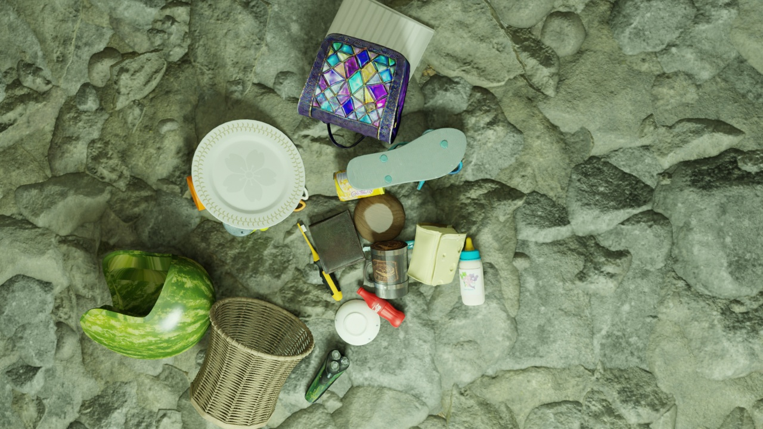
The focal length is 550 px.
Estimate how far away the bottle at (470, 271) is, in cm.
117.9
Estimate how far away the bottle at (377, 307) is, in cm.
121.2
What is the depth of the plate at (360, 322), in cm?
122.6
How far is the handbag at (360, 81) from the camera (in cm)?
114.8
